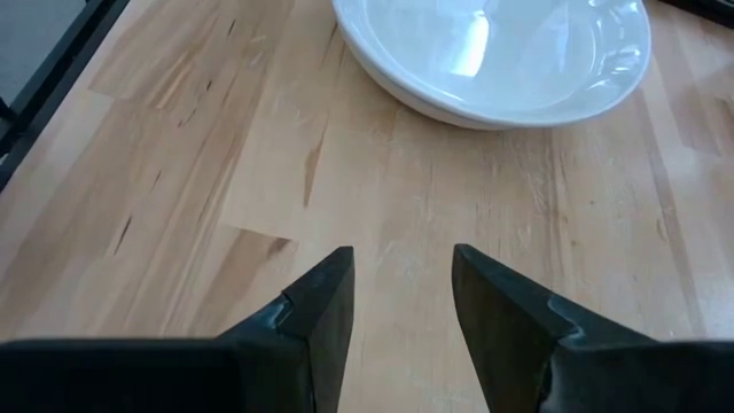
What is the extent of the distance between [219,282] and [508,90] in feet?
0.775

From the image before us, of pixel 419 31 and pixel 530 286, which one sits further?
pixel 419 31

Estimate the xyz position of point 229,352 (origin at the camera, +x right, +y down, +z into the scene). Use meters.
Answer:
(-0.013, 0.014, 0.035)

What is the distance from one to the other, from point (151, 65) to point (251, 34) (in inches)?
2.58

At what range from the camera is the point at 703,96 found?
0.362 meters

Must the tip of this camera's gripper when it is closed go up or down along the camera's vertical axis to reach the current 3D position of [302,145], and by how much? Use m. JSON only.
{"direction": "up", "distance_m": 0.055}

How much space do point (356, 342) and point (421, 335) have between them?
0.116 ft

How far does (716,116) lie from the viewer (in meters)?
0.353

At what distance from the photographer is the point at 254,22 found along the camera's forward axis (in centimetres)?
25.0

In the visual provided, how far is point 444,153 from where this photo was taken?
0.812 ft

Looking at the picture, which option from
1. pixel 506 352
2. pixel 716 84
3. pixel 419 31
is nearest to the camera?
pixel 506 352

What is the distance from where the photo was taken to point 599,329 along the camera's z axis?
61 millimetres

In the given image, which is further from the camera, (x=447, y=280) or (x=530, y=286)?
(x=447, y=280)

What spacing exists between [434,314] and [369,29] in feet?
0.620

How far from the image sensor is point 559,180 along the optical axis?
0.873 feet

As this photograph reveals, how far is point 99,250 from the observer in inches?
6.70

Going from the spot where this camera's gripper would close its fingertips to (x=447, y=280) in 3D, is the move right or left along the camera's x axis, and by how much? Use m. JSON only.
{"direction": "right", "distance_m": 0.036}

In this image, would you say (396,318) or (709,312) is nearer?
(396,318)

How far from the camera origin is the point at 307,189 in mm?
211

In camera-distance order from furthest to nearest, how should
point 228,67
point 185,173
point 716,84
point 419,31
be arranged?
point 716,84, point 419,31, point 228,67, point 185,173

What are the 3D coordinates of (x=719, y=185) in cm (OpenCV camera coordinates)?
(29.9, -1.7, 31.2)

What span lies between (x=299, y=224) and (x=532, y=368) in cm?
15.3

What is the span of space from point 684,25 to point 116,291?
1.894 feet

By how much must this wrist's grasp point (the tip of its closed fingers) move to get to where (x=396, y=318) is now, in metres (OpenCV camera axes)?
(0.006, 0.040, 0.085)

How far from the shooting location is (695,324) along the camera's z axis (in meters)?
0.245

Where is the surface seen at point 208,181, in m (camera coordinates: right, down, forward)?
(-0.083, -0.013, 0.197)

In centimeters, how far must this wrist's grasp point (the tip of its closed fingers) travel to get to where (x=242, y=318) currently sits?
10.1
